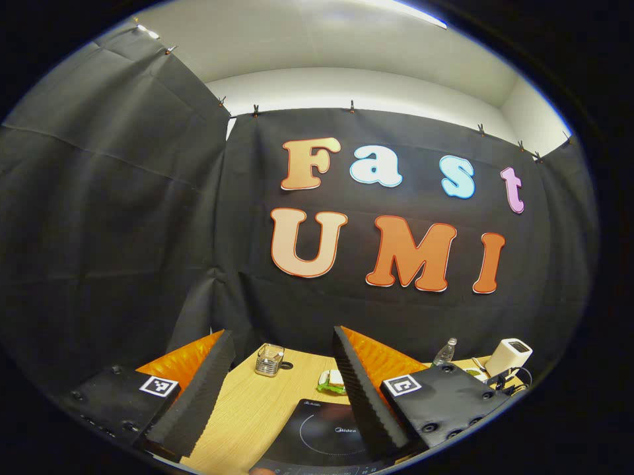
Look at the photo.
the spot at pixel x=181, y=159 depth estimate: 622 mm
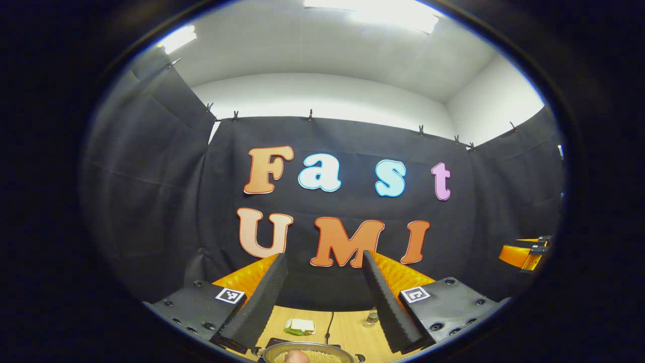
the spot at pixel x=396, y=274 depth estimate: 92 mm
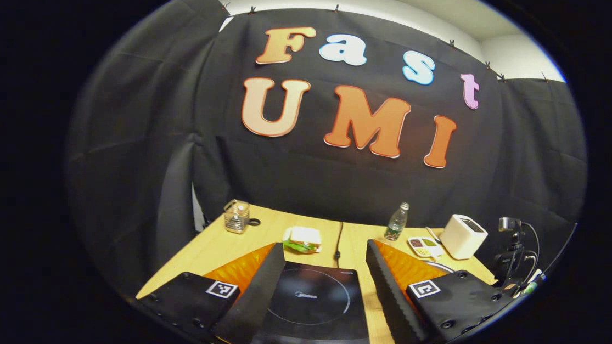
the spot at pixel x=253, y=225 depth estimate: 643 mm
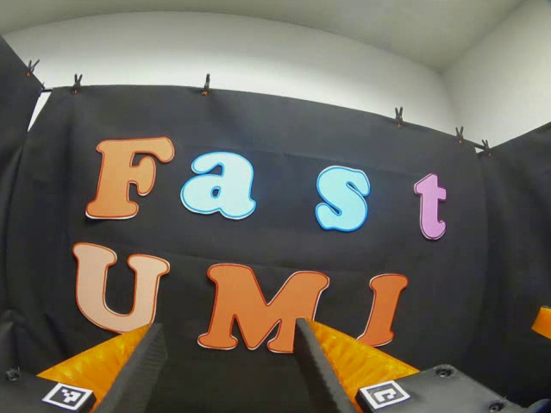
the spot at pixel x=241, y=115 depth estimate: 809 mm
